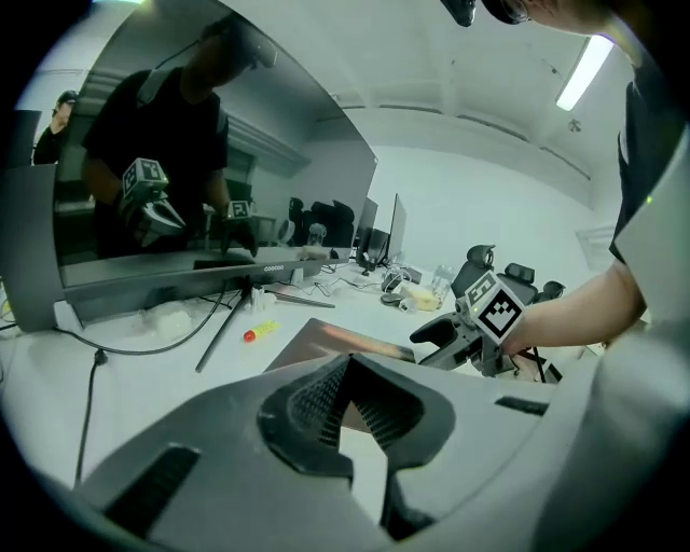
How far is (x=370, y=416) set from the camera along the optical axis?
79 mm

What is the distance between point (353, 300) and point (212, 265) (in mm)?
401

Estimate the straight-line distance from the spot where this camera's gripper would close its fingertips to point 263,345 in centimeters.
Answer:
21.0

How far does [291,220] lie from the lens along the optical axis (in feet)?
0.949

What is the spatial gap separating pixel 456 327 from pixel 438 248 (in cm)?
236.4

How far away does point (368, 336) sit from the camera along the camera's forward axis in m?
0.349

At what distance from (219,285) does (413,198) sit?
268.9cm

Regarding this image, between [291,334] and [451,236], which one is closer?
[291,334]

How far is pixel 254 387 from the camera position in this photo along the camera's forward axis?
0.208 feet

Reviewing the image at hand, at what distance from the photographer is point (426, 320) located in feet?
1.640

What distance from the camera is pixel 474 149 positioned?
1.753 metres

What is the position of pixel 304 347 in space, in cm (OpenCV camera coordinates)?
(-7.3, 12.9, 26.8)

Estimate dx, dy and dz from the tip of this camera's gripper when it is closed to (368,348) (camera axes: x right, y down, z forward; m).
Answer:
(0.036, 0.097, 0.201)

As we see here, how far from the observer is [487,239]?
188.3 centimetres

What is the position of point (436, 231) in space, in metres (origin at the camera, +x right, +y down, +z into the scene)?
(1.344, -0.648, 2.219)

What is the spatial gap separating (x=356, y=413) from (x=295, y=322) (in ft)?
0.693

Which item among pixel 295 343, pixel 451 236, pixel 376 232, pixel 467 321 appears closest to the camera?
pixel 467 321

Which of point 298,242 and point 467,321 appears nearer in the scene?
point 467,321

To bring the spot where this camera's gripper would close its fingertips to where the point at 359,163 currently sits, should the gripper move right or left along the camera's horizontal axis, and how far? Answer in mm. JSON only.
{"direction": "right", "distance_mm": 28}

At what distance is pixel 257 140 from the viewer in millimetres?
170

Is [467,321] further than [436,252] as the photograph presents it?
No

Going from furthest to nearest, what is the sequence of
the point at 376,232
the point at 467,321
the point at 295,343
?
the point at 376,232, the point at 295,343, the point at 467,321

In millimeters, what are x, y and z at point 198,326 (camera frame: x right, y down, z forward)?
(-236, 83, 202)

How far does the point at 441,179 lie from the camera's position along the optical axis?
207.4 centimetres

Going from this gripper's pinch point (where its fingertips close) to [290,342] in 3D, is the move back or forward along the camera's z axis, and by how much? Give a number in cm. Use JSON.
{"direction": "forward", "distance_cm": 16.2}

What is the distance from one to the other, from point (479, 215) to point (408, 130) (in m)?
1.861

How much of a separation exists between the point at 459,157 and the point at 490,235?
1280 mm
